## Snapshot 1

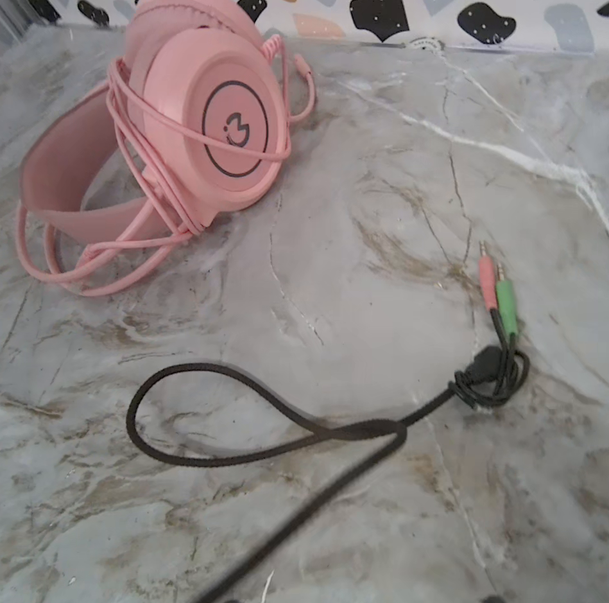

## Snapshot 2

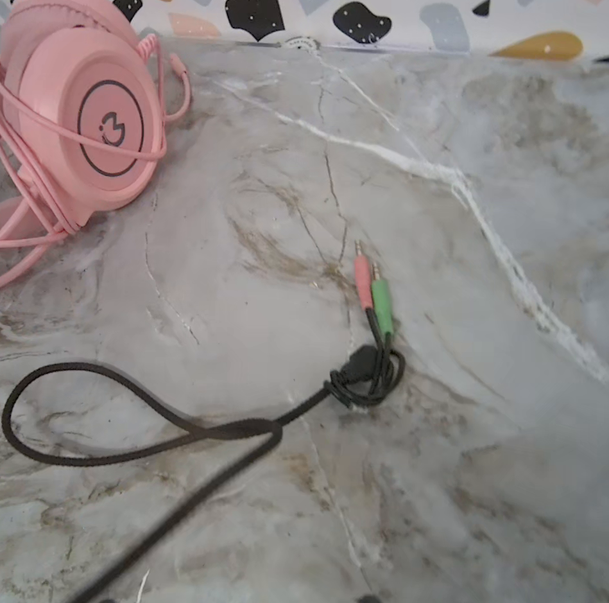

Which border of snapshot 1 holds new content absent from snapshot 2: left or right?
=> Left
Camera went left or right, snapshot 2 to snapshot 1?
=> Left
